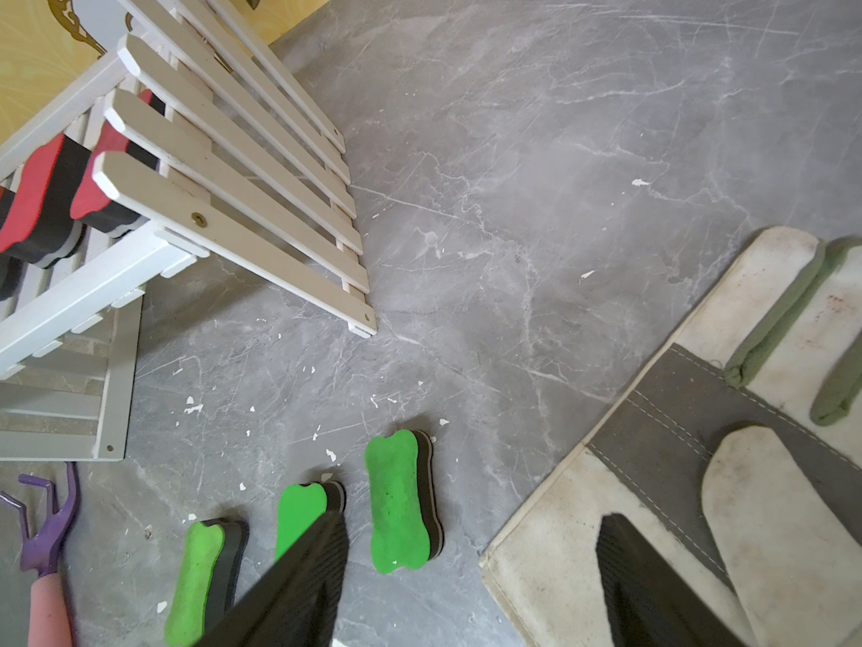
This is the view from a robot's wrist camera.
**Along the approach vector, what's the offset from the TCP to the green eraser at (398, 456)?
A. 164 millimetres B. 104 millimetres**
B

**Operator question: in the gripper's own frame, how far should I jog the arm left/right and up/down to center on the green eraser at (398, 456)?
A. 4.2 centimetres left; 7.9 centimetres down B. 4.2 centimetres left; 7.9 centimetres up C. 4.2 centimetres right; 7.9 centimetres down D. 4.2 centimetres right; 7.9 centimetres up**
A

